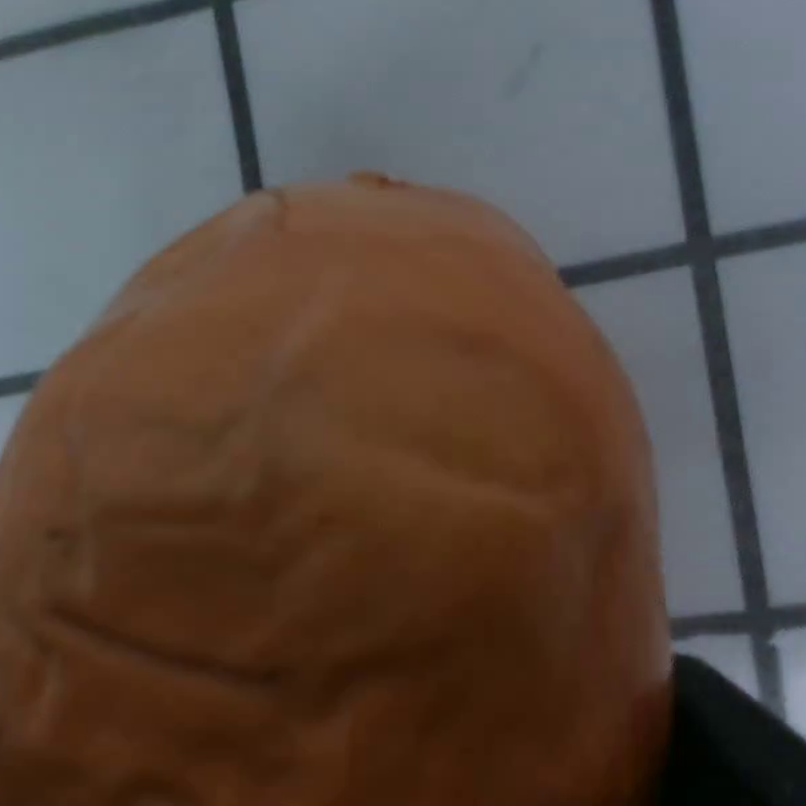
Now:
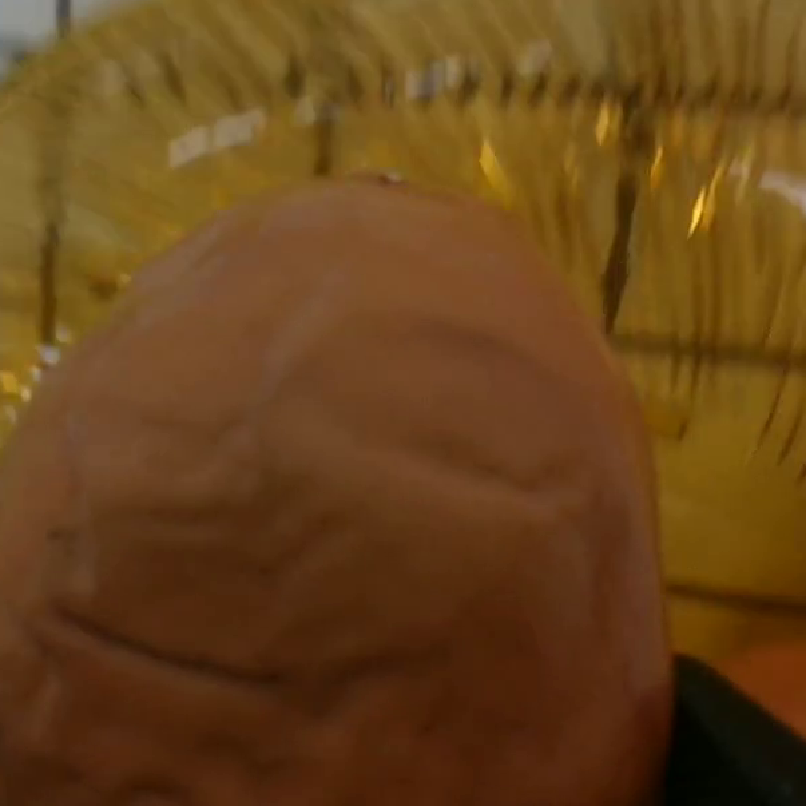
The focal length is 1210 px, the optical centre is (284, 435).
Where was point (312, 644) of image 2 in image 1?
moved
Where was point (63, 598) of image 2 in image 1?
moved
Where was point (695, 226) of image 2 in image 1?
out of view
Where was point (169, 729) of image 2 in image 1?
moved
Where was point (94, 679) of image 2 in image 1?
moved
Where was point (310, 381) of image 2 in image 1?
moved
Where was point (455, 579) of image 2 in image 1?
moved
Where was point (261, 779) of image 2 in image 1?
moved
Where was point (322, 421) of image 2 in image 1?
moved
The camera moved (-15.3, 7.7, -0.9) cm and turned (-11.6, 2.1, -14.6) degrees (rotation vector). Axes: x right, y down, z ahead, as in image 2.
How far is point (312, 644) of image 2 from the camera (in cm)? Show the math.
In image 1: it moved, so can't triangulate
Estimated depth ≈ 8.0 cm
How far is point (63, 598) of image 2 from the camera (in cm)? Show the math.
In image 1: it moved, so can't triangulate
Estimated depth ≈ 8.3 cm
